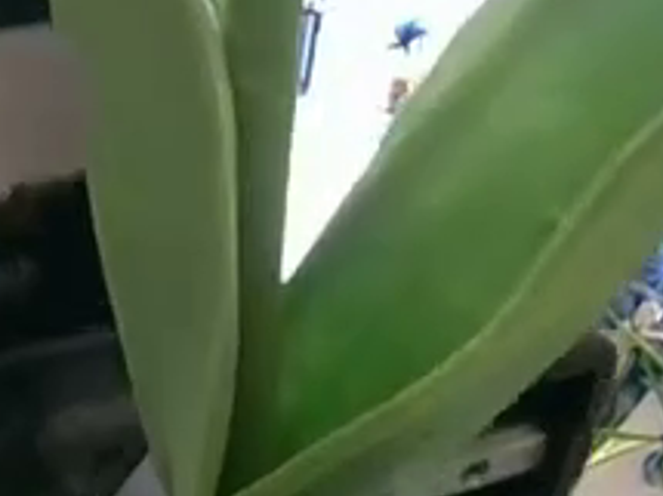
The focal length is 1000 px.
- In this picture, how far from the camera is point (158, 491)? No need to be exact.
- around 89 millimeters
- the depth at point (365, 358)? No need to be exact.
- around 80 millimeters
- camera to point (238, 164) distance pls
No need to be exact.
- around 76 millimeters
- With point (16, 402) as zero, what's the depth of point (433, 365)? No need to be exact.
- around -84 millimeters
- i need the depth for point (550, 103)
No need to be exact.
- around 78 millimeters
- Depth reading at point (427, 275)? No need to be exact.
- around 80 millimeters
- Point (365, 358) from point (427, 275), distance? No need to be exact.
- around 8 millimeters
